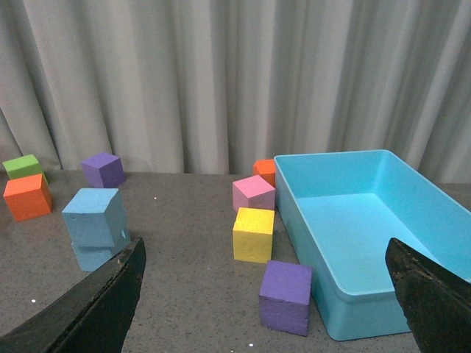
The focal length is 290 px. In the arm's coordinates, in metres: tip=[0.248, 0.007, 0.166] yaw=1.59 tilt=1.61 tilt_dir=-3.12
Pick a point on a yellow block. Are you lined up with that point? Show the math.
Yellow block: pixel (252, 232)
Going straight down, the gripper lands: below the picture
Gap right in the picture ≈ 0.010 m
Gap up in the picture ≈ 0.264 m
Picture right, in the arm's axes = (cos(yaw), sin(yaw)) = (cos(1.59), sin(1.59)) = (-0.019, 1.000)
Picture up, in the arm's axes = (-sin(yaw), cos(yaw)) = (-1.000, -0.019)
Move = gap right * picture right + gap up * picture up = 0.010 * (-0.019, 1.000) + 0.264 * (-1.000, -0.019) = (-0.264, 0.005) m
Goal = tip + move = (0.248, 0.007) + (-0.264, 0.005) = (-0.016, 0.012) m
Distance to move = sqrt((-0.264)^2 + 0.005^2) = 0.264 m
Lined up (within 0.02 m)? 0.264 >= 0.02, so no
